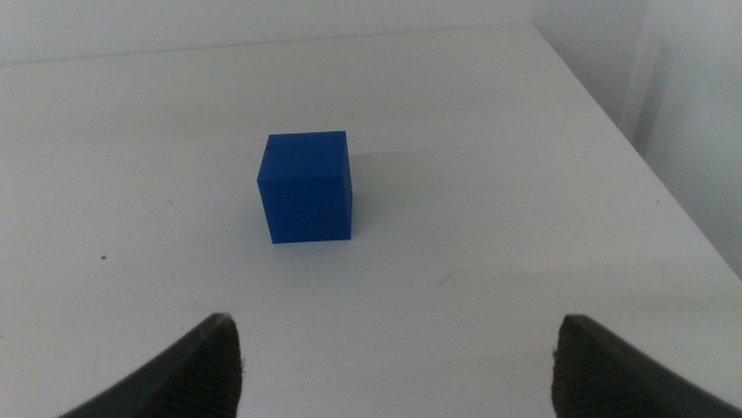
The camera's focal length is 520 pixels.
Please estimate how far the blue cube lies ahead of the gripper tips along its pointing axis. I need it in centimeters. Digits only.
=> 18.9
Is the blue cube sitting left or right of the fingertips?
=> left
